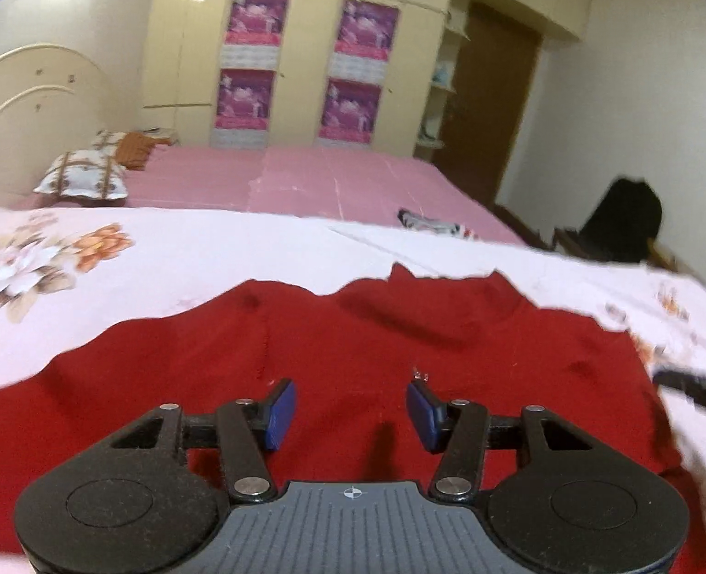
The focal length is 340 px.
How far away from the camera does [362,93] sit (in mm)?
2190

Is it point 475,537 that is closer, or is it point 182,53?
point 475,537

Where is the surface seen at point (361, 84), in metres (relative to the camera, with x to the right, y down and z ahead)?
(0.061, -1.449, 2.150)

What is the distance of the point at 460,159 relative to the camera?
3059 millimetres

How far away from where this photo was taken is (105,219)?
0.292 meters

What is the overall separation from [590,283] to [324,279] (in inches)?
14.31

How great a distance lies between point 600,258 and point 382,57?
200.6 centimetres

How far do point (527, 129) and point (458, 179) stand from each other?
3.115ft

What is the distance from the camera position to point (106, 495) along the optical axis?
47 millimetres

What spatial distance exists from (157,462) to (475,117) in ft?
11.299

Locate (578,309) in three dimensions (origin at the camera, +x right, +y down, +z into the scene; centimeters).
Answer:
(24.6, 2.2, 31.5)

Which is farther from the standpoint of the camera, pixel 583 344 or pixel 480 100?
pixel 480 100

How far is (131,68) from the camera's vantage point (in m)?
1.556

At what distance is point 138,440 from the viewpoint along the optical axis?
0.241ft

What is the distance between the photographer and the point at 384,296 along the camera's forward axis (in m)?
0.250

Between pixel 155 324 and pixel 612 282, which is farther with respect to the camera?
pixel 612 282

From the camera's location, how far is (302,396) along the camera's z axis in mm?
171
